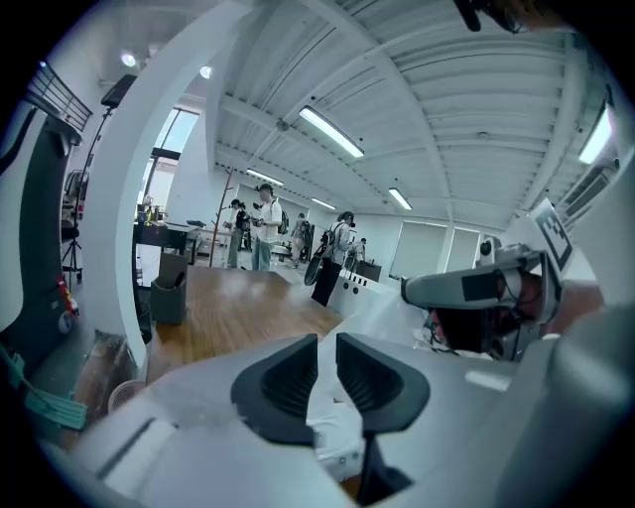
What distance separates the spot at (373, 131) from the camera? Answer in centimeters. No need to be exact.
Roughly 179 centimeters from the viewpoint.
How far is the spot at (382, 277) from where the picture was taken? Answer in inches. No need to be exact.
187 inches.
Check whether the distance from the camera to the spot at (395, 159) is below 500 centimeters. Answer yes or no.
yes
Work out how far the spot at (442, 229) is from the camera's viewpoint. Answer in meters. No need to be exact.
Roughly 3.65 meters.
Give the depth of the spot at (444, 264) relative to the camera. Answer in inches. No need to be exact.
Close to 139 inches.
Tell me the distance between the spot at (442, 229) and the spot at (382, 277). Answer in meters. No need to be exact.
Roughly 2.37 meters.
